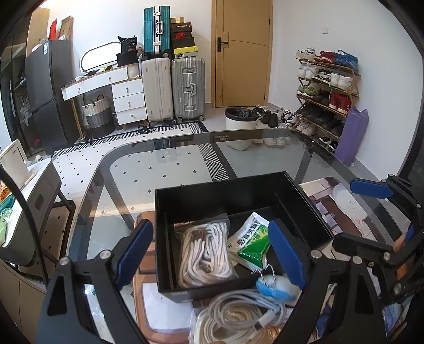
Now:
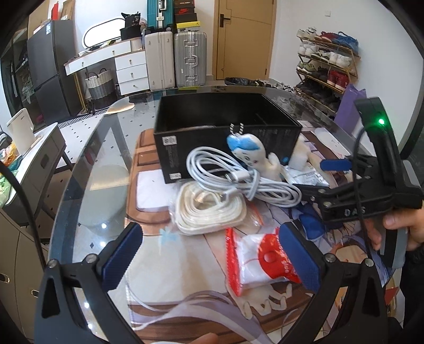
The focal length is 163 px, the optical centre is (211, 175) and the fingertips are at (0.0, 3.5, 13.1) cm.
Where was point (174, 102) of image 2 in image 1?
[176, 195]
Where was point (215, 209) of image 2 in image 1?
[235, 339]
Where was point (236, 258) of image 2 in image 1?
out of view
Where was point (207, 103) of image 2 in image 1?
[215, 191]
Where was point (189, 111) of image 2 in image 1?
[194, 202]
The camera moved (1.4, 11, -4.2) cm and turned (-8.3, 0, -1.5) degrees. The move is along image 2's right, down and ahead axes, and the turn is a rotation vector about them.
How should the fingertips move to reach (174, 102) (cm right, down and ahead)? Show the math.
In image 1: (176, 195)
Lens distortion: too large to triangulate
Depth ~ 23.4 cm
Right of the camera ~ -5.7 cm
Down from the camera ~ -11.6 cm
Offset = (right, down, depth) - fingertips = (-5.7, -11.6, 23.4) - (0.0, 3.5, 13.1) = (-5.7, -15.1, 10.3) cm
Between the fingers? no
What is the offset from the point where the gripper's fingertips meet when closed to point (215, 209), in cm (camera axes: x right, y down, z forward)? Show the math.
In image 1: (235, 339)
Lens distortion: too large to triangulate
Depth ~ 15.8 cm
Right of the camera = (x - centre x) * depth / focal length = (215 - 211) * 15.8 / 163 = 0.4 cm
Down from the camera = (y - centre y) * depth / focal length = (209 - 175) * 15.8 / 163 = 3.3 cm
Offset = (right, down, depth) - fingertips = (0.4, 3.3, 15.8) - (0.0, 3.5, 13.1) = (0.4, -0.2, 2.7) cm
Between the fingers? no
